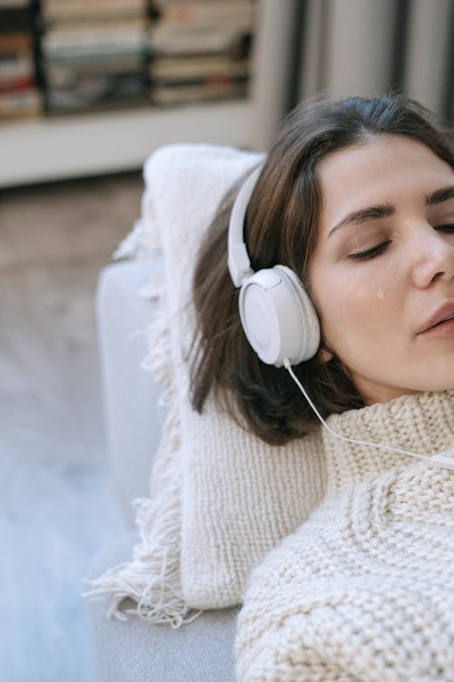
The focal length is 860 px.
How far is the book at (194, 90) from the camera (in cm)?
303.5
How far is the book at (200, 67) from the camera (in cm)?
297.1
